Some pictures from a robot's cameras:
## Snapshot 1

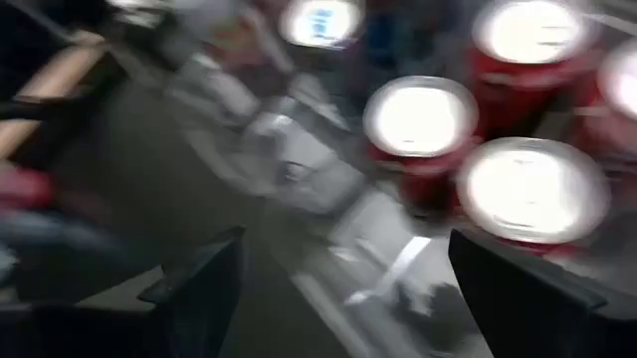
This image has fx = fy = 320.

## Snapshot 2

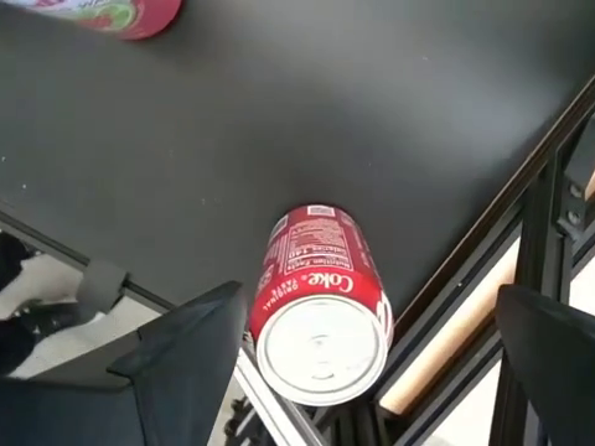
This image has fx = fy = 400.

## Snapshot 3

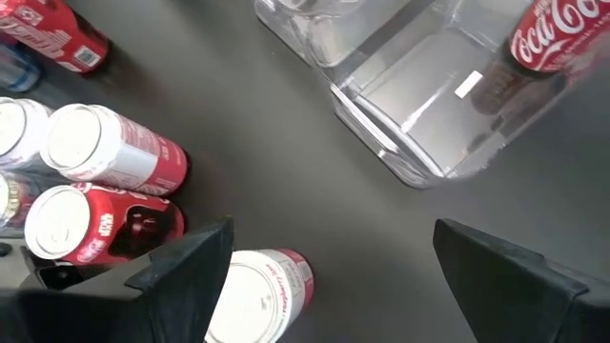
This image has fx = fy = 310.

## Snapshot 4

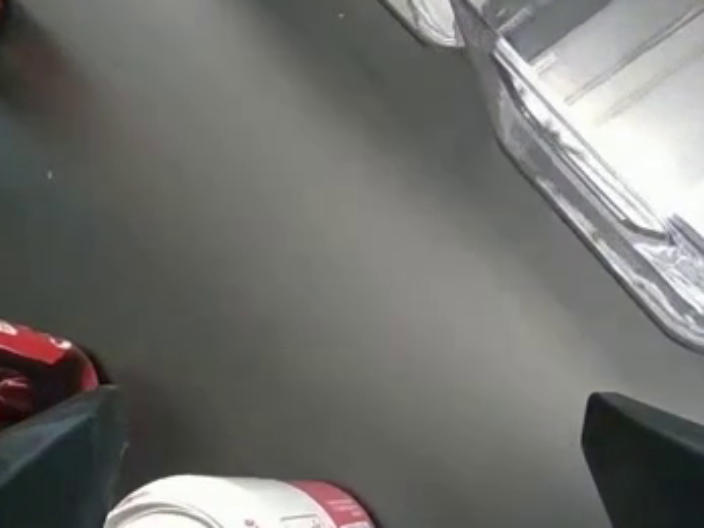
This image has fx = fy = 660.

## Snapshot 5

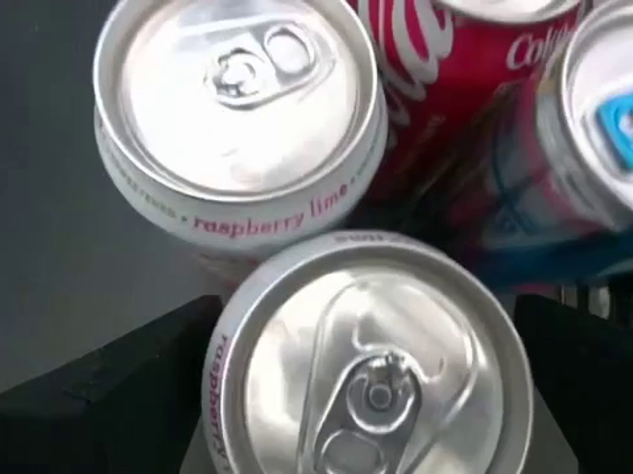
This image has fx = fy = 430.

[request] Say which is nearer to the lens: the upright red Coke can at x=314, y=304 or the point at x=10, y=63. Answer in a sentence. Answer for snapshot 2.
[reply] Of the upright red Coke can at x=314, y=304 and the point at x=10, y=63, nearest the camera position is the upright red Coke can at x=314, y=304.
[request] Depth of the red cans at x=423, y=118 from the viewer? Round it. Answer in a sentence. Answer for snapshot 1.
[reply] The red cans at x=423, y=118 is at a depth of 18 centimetres.
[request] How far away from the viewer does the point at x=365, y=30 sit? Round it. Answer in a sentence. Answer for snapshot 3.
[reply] The estimated depth of the point at x=365, y=30 from the camera is 36 centimetres.
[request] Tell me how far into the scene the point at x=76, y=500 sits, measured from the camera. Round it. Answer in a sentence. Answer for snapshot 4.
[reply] In camera coordinates, the point at x=76, y=500 has a depth of 8 centimetres.
